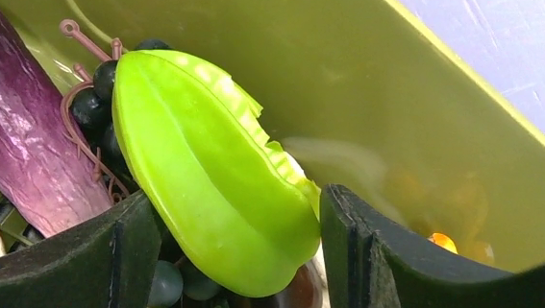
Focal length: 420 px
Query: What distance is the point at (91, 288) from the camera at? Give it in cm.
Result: 8.0cm.
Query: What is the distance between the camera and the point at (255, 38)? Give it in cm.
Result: Around 15.4cm.
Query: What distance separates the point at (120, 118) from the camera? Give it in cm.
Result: About 12.3cm from the camera.
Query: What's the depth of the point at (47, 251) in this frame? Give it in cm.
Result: It's 8.3cm away.
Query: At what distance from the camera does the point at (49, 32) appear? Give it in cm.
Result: Maybe 18.5cm.
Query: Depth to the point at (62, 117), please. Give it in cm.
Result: Depth: 16.9cm.
